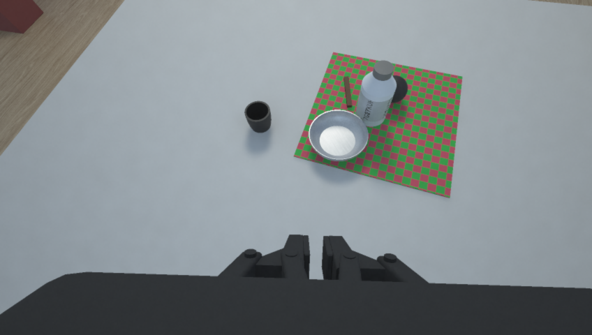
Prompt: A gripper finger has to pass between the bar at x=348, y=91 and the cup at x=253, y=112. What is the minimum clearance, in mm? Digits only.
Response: 147

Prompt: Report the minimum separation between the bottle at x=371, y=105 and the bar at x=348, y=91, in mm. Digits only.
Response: 10

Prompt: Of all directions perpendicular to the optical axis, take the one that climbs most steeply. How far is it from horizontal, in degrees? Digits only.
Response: 27

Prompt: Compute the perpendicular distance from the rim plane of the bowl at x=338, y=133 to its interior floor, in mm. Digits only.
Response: 22

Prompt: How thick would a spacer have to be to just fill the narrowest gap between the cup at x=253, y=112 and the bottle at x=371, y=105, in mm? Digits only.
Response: 158

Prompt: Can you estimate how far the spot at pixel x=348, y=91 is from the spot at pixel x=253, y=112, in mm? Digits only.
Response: 189

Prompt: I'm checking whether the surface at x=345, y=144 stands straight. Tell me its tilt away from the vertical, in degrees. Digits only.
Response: 90

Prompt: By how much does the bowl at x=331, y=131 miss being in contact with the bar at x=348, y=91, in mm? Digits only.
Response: 32

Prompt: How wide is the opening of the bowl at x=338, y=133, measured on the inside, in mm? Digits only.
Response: 100

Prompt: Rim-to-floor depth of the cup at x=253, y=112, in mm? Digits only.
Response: 37

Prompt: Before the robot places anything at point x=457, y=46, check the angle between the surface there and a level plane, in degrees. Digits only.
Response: 0

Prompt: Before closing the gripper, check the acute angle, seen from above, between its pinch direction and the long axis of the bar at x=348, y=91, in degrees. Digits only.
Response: 88

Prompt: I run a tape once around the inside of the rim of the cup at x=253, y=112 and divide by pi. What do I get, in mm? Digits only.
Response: 40

